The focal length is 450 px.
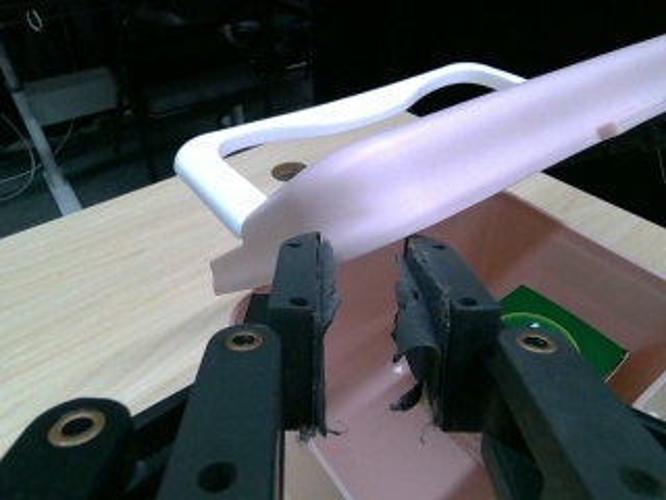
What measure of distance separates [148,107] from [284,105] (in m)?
1.007

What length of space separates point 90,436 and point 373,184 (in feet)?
0.255

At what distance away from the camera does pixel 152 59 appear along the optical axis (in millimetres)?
1256

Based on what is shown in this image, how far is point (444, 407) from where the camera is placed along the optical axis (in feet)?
0.262

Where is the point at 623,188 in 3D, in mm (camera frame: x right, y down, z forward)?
(583, -123, 912)

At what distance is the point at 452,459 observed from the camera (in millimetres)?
300

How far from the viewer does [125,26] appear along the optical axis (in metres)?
1.094

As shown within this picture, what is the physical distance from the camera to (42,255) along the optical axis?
0.454 m

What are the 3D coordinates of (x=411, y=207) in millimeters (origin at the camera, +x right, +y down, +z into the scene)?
(19, -10, 112)

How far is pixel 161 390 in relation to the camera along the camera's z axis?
1.114 ft

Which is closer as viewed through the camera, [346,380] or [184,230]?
[346,380]

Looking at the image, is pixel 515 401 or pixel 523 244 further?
pixel 523 244

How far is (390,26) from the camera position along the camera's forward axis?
48.06 inches

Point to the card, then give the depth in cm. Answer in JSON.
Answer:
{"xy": [587, 340], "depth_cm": 28.2}

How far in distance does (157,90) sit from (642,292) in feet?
4.339

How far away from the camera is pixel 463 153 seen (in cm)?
12.0

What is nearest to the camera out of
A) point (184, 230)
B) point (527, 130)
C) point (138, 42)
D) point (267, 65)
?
point (527, 130)

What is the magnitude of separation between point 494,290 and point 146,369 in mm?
278
